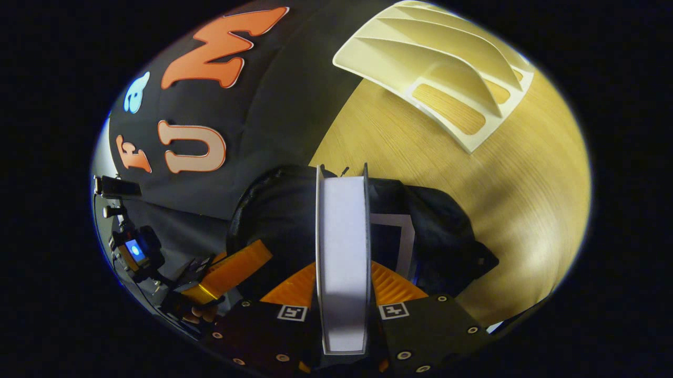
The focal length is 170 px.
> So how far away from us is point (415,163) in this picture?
273 millimeters
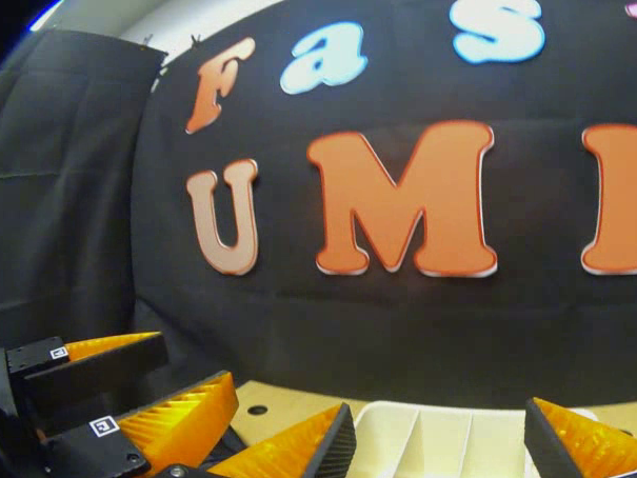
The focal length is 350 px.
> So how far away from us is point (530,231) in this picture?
476 millimeters
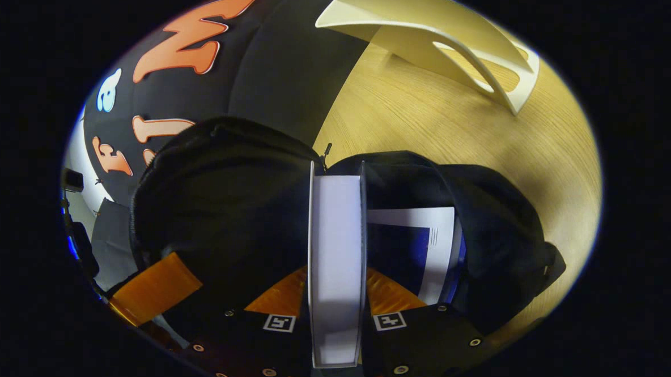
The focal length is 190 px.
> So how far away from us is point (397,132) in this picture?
269 millimeters
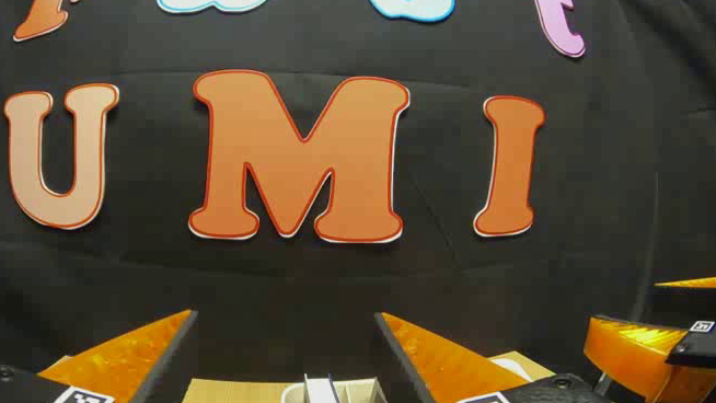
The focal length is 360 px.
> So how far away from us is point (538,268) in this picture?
694 millimeters
